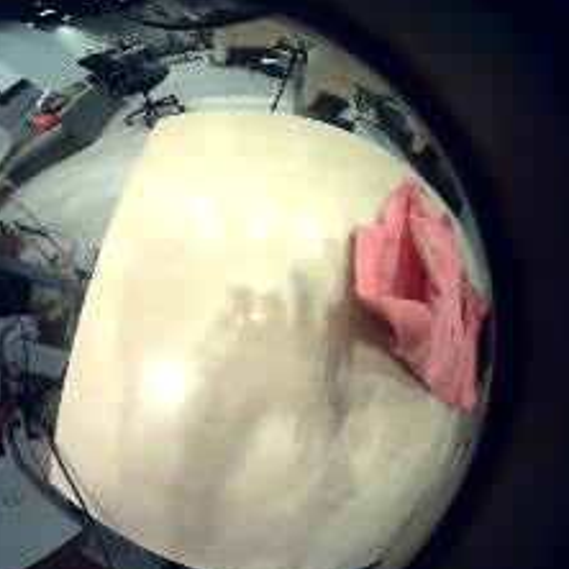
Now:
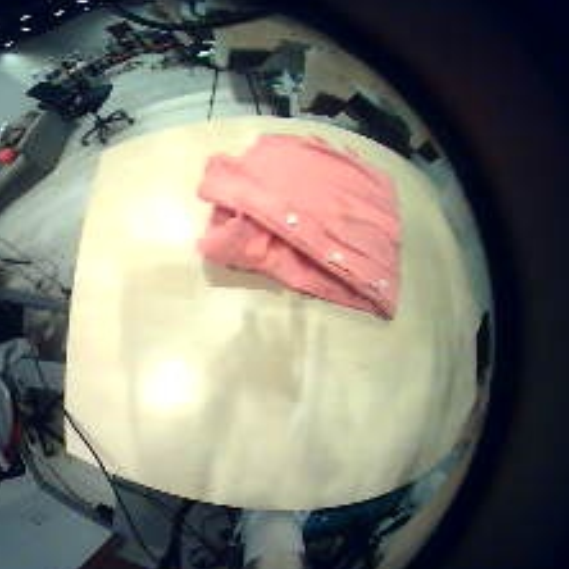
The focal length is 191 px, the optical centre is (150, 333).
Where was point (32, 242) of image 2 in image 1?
[54, 214]
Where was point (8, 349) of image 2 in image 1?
[7, 327]
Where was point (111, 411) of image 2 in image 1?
[116, 465]
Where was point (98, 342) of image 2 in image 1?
[114, 371]
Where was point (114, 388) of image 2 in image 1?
[125, 440]
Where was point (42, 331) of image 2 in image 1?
[47, 312]
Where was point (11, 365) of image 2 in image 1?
[6, 345]
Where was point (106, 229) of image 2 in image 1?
[152, 209]
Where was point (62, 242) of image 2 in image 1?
[85, 219]
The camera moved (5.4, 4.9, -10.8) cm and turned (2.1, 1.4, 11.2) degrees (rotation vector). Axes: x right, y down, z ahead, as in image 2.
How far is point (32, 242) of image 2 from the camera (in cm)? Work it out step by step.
In image 1: (54, 214)
Lens distortion: too large to triangulate
Depth ≈ 182.9 cm
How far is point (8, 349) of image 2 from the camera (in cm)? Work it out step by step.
In image 1: (7, 327)
Lens distortion: too large to triangulate
Depth ≈ 87.6 cm
